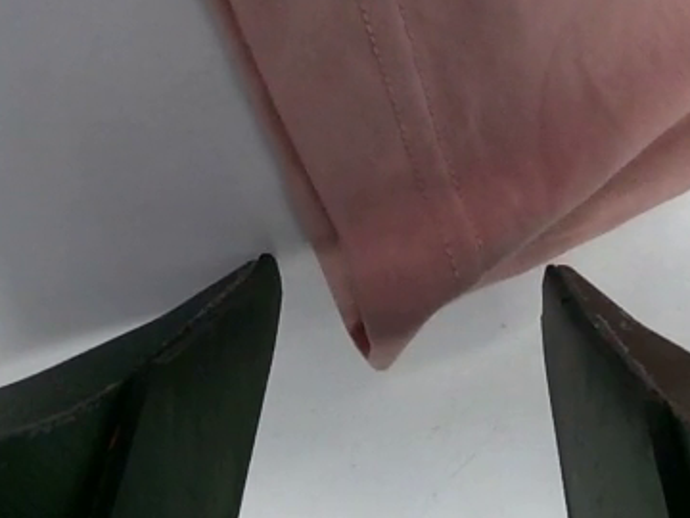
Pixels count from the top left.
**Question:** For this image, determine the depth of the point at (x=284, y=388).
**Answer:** Maybe 18.0 cm.

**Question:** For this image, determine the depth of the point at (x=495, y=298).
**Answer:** Maybe 18.1 cm.

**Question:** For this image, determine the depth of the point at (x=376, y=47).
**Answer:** Maybe 12.7 cm.

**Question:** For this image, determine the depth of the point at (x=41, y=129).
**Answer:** Maybe 12.5 cm.

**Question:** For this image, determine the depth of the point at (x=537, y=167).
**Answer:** Maybe 14.6 cm.

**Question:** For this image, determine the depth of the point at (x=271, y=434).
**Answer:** Maybe 19.0 cm.

